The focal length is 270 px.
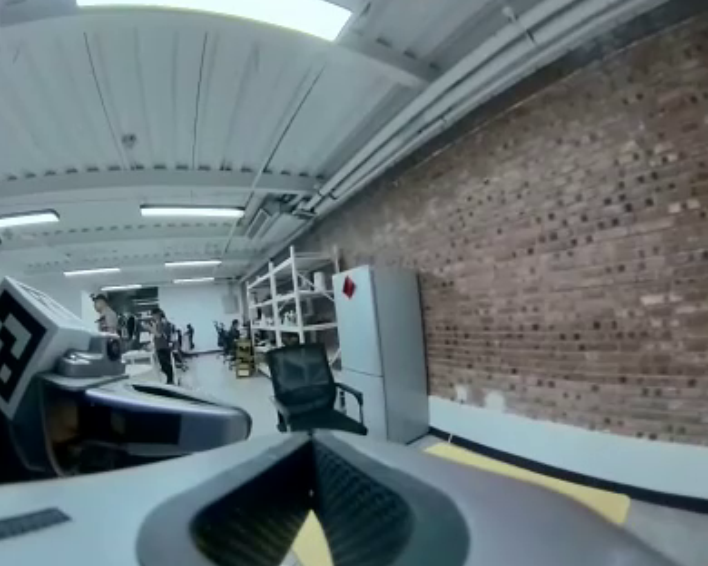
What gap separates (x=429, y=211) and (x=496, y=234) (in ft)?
2.11

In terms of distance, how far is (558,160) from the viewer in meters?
1.41

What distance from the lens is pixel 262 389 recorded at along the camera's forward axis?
157.70 inches

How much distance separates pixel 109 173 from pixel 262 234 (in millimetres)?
2372

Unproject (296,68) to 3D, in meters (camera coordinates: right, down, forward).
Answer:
(-0.355, -1.510, 1.624)

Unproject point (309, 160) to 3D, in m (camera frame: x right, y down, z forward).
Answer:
(-0.472, -1.377, 2.910)

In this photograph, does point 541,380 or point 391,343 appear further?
point 391,343

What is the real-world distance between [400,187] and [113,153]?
107.76 inches

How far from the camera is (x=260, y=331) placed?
4833mm

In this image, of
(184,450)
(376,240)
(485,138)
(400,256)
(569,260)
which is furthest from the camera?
(376,240)

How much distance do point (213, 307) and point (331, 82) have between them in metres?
4.49

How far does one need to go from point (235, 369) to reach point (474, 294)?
4.64 meters

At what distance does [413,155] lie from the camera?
2372 millimetres

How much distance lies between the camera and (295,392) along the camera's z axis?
1810 millimetres

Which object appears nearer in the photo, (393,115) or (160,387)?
(160,387)

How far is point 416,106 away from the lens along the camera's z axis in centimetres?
172.9

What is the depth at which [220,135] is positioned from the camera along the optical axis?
7.035 ft

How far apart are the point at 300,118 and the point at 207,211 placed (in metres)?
1.45

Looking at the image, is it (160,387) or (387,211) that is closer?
(160,387)

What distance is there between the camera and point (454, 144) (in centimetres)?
200.2

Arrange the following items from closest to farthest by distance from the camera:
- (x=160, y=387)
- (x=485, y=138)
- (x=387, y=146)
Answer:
(x=160, y=387) < (x=485, y=138) < (x=387, y=146)

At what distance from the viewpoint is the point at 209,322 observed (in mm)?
4843

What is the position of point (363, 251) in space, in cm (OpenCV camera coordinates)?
(11.4, -35.3, 305.9)
